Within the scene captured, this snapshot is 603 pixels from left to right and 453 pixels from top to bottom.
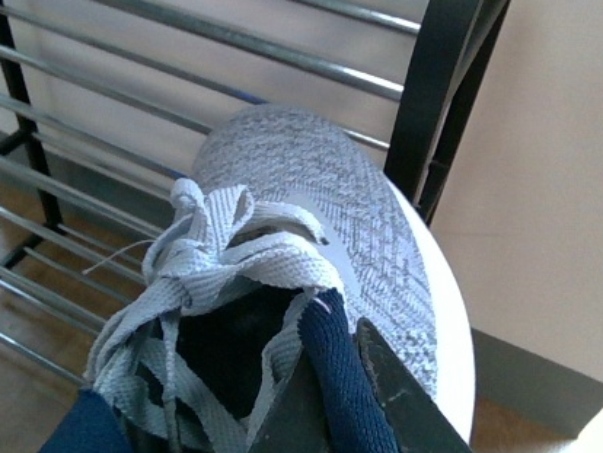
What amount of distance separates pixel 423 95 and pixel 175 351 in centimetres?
16.9

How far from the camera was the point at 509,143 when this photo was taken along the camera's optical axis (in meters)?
0.478

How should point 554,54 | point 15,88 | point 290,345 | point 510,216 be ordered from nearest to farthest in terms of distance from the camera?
point 290,345, point 554,54, point 510,216, point 15,88

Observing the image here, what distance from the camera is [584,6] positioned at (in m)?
0.386

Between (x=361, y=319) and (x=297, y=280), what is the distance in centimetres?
1.2

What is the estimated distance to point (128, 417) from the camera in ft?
0.359

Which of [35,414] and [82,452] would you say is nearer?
[82,452]

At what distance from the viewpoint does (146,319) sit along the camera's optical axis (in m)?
0.109

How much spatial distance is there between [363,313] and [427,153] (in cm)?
15.2

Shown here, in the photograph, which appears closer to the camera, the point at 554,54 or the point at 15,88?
the point at 554,54

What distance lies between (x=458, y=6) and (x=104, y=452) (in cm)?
20.4

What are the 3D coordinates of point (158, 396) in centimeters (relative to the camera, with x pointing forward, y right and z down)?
(11.6, -2.9, 3.4)

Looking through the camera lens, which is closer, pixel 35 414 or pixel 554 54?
pixel 554 54

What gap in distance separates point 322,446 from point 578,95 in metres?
0.433

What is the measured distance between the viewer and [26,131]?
2.488 ft

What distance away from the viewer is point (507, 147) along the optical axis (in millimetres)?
481

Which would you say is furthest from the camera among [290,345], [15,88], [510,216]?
[15,88]

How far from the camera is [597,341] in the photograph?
1.940ft

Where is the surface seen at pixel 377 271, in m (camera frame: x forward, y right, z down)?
(0.135, 0.018, 0.010)

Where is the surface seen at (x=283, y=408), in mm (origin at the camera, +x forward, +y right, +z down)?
(74, -2, 23)

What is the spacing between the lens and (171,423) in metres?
0.112

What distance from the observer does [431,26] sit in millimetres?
234
